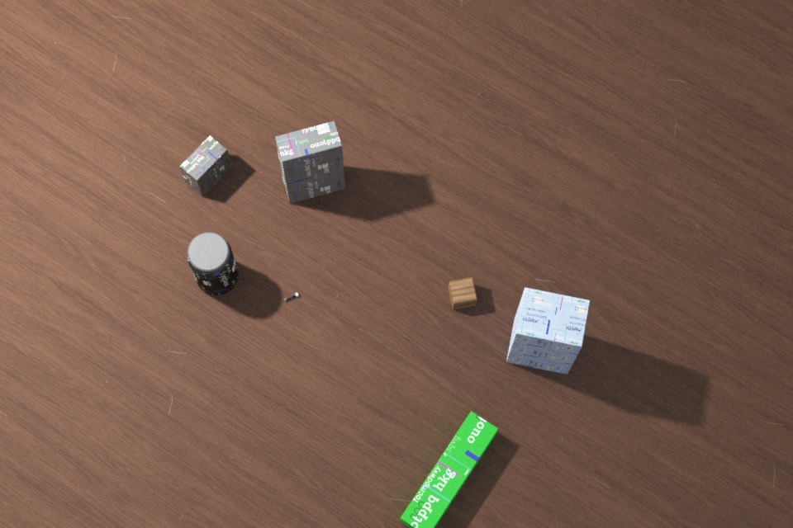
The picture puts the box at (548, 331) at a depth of 2.0 metres.
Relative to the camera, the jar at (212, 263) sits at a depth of 2.0 metres.
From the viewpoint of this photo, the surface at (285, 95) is 2.3 metres away.
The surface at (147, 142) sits 2.2 metres from the camera.
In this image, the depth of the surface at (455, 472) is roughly 2.0 metres.
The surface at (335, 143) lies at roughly 2.0 metres from the camera.
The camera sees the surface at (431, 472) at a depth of 2.0 metres.
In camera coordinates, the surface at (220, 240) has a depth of 2.1 metres.
